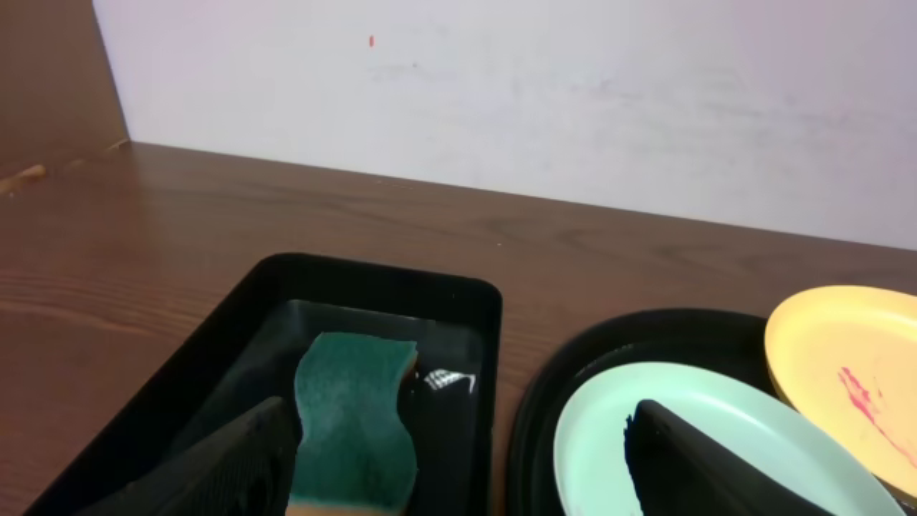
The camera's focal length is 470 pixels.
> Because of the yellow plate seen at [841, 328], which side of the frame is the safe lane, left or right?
Left
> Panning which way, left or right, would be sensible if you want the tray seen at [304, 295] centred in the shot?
Left
